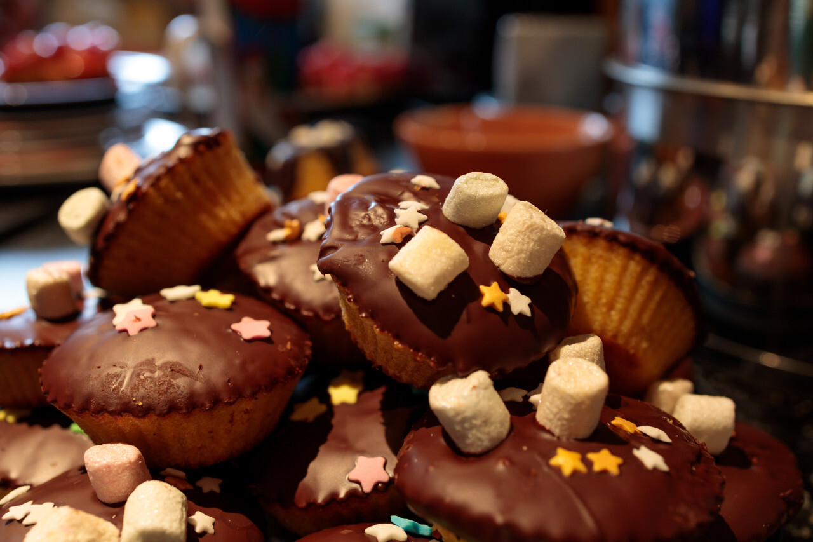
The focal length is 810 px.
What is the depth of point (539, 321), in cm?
20.3
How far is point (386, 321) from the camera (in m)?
0.200
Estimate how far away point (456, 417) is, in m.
0.187
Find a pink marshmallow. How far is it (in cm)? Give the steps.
Location: (115, 470)
Edges: (84, 460), (150, 480)
Size in pixels = √((150 - 84)² + (480 - 460)²) = 69 px
Real size ≈ 1.7 cm
Depth = focal length × real size / size in pixels = 810 × 1.7 / 69 = 20.0 cm
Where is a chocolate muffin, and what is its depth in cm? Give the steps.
Location: (180, 376)
Edges: (43, 391), (307, 364)
Size in pixels = √((307 - 43)² + (391 - 364)²) = 265 px
Real size ≈ 7.2 cm
Depth = focal length × real size / size in pixels = 810 × 7.2 / 265 = 22.0 cm
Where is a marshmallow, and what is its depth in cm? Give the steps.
Location: (572, 398)
Edges: (560, 438), (584, 359)
Size in pixels = √((584 - 560)² + (438 - 359)²) = 83 px
Real size ≈ 1.9 cm
Depth = focal length × real size / size in pixels = 810 × 1.9 / 83 = 18.5 cm
